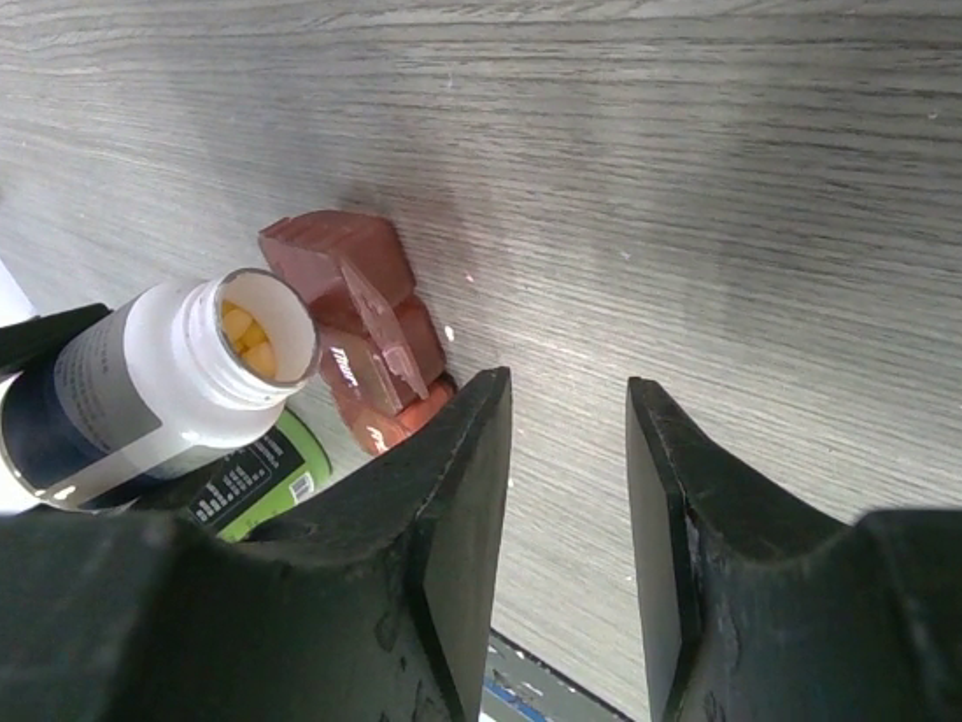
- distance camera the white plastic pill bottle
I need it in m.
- about 0.189 m
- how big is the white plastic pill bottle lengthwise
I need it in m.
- about 0.092 m
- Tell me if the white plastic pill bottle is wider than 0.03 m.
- yes
